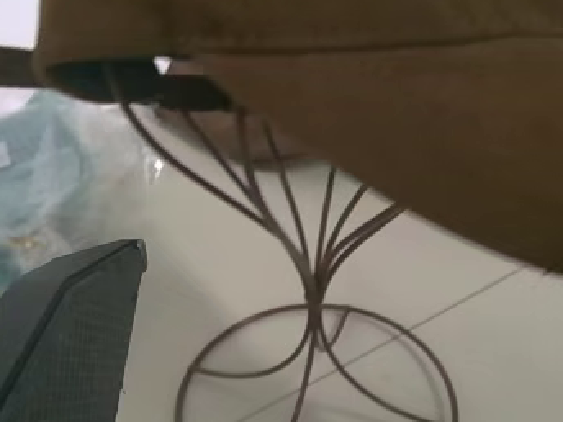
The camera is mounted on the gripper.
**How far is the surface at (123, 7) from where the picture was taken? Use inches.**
6.1 inches, roughly.

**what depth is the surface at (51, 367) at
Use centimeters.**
7.0 centimeters or so.

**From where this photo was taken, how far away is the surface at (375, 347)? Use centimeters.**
Maybe 39.4 centimeters.

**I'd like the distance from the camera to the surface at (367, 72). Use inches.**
I'd estimate 6.0 inches.

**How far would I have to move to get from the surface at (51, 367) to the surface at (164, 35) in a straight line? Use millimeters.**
Estimated: 104 millimeters.

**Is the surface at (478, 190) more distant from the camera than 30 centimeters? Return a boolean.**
False

